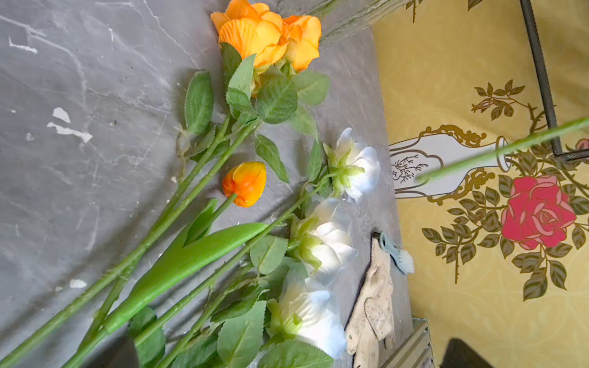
Say the depth of pixel [411, 98].
731 mm
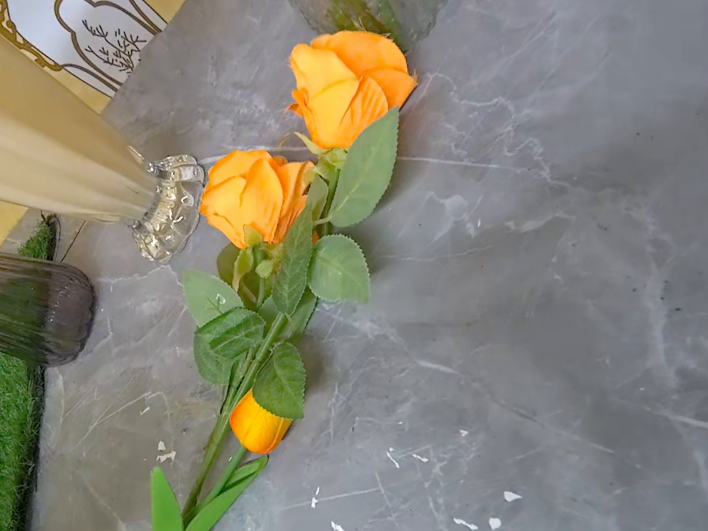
Say the depth of pixel [572, 55].
269 mm
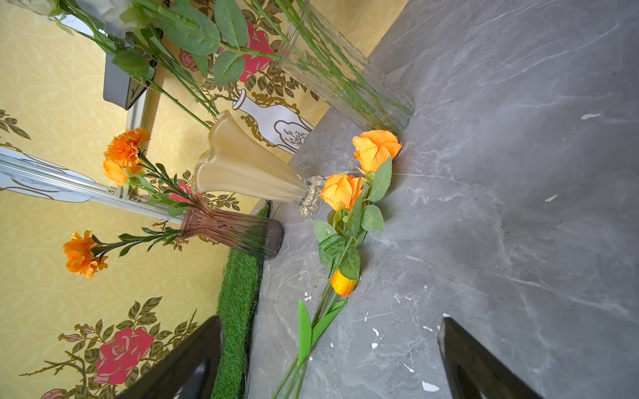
Say the depth of pixel [87, 323].
613 mm
